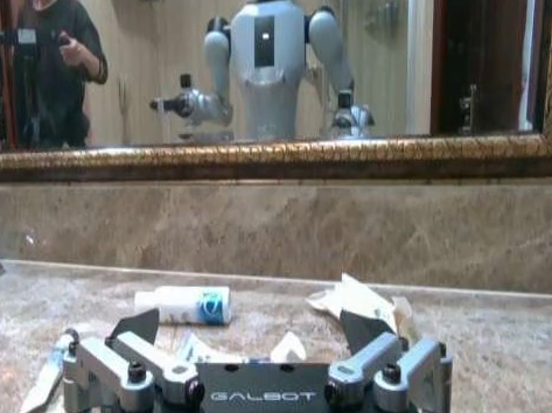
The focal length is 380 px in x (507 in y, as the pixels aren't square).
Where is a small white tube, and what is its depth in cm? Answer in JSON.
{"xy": [184, 306], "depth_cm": 53.4}
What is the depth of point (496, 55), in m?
1.20
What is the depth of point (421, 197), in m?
0.57
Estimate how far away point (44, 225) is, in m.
0.79
